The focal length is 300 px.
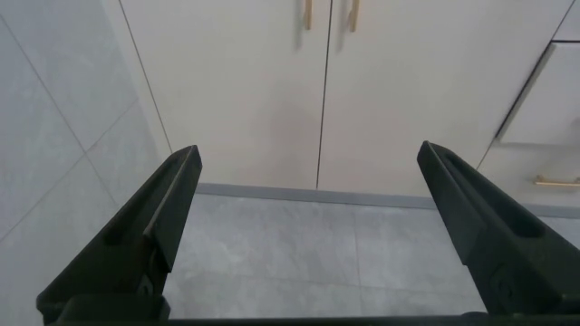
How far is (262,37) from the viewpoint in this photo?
1.926ft

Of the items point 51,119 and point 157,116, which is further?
point 157,116

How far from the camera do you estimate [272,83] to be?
657mm

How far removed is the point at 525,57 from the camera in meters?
0.57

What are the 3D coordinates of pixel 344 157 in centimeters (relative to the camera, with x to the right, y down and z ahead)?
(15.0, -2.1, 79.6)

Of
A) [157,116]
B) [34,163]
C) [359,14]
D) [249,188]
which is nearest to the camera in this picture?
[34,163]

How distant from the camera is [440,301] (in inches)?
29.77

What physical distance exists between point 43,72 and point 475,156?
0.91 metres

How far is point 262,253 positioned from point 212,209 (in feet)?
0.82

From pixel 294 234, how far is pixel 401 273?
0.33 m

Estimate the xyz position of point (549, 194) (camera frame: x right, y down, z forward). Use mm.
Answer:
(754, 86, 836)

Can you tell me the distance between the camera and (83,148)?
53.0 cm

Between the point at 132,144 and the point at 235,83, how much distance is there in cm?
28.4

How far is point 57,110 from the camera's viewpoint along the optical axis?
1.533 feet

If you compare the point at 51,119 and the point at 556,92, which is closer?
the point at 51,119

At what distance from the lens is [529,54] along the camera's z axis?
564 millimetres

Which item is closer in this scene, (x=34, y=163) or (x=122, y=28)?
(x=34, y=163)

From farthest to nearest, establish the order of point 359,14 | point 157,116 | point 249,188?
point 249,188 > point 157,116 > point 359,14

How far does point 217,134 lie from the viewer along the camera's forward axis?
77.2 cm

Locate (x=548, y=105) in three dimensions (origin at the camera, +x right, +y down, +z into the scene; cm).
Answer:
(57.2, -13.1, 63.7)

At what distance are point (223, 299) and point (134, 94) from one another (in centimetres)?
55.8

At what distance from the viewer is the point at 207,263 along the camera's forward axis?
0.84 meters

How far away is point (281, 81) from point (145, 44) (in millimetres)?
296
